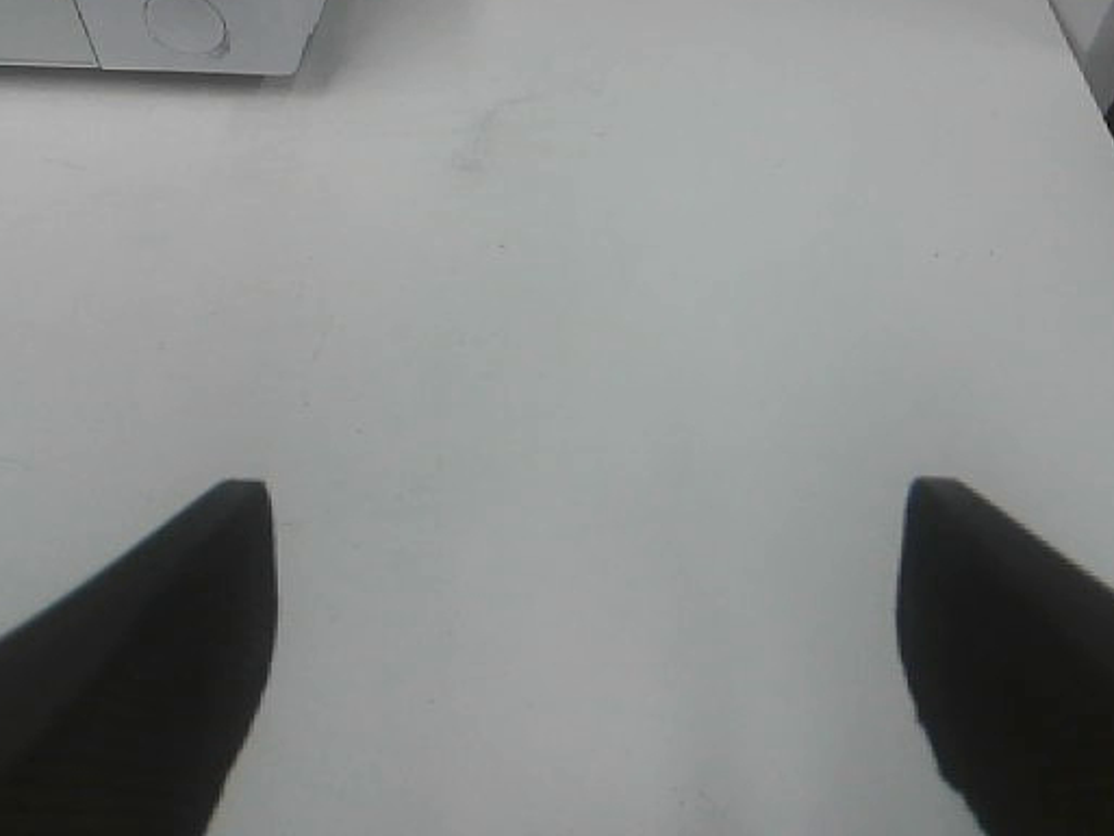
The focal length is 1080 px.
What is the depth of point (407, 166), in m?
0.50
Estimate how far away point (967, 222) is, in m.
0.49
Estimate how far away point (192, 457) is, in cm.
39.8
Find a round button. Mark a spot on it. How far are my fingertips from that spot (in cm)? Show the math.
Where the fingertips would meet: pixel (593, 554), depth: about 12.0 cm
Round button: pixel (183, 20), depth: about 48.9 cm
Ahead = object depth - fingertip depth = 48.9 - 12.0 = 36.9 cm
Right of the fingertips: about -18.3 cm
Down from the fingertips: about -14.4 cm
Distance = sqrt(ahead^2 + right^2 + down^2) = sqrt(36.9^2 + (-18.3)^2 + (-14.4)^2) = 43.6 cm
